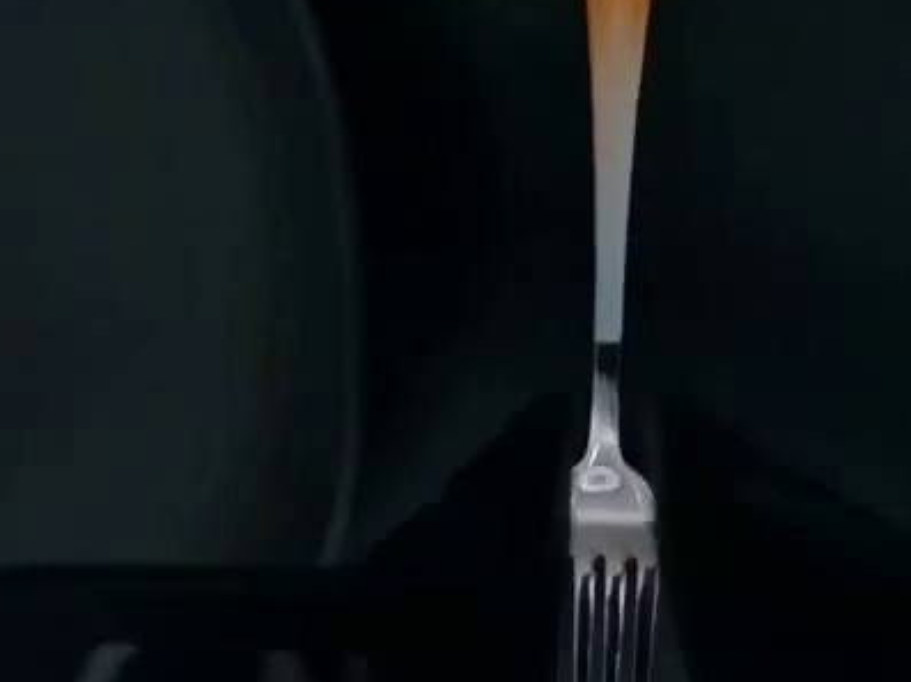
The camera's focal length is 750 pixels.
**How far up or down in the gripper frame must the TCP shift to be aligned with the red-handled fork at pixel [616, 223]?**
up: 23 mm

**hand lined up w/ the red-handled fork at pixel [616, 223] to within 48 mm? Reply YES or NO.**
YES

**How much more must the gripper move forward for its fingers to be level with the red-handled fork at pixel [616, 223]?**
32 mm

